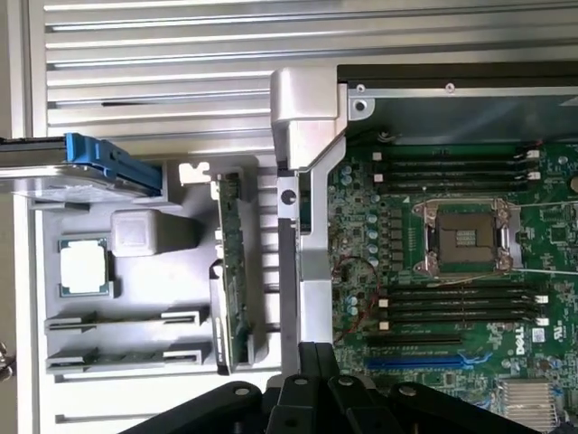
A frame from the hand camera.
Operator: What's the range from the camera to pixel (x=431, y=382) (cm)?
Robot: 34.2 centimeters
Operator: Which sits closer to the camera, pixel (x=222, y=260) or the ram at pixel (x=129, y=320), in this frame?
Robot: pixel (x=222, y=260)
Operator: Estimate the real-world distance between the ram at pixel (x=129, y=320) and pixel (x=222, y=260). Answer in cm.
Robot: 12.8 centimeters
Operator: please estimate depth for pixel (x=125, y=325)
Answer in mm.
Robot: 346 millimeters
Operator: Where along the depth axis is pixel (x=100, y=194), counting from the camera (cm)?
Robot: 28.8 centimeters
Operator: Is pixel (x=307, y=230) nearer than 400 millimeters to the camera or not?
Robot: yes
